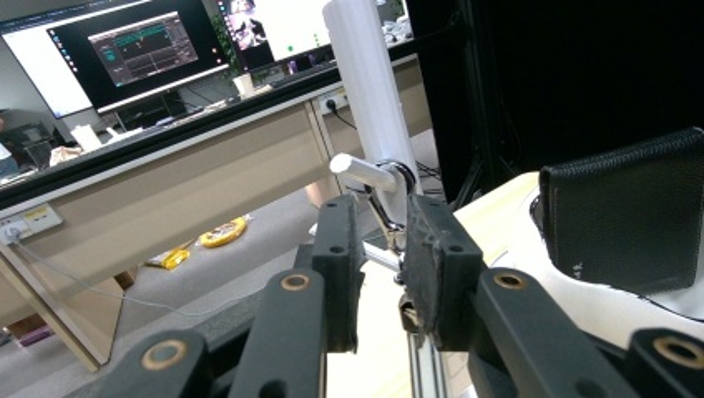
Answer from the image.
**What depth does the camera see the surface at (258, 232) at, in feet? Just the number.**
7.6

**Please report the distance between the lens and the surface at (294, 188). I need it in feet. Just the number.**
5.7

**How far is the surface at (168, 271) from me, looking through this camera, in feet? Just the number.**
7.1

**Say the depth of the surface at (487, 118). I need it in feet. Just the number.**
4.4

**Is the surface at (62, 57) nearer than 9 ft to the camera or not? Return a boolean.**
true

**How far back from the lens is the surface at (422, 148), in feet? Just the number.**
7.0

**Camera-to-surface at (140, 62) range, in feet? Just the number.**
5.5

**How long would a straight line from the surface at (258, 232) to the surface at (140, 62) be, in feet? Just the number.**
3.7

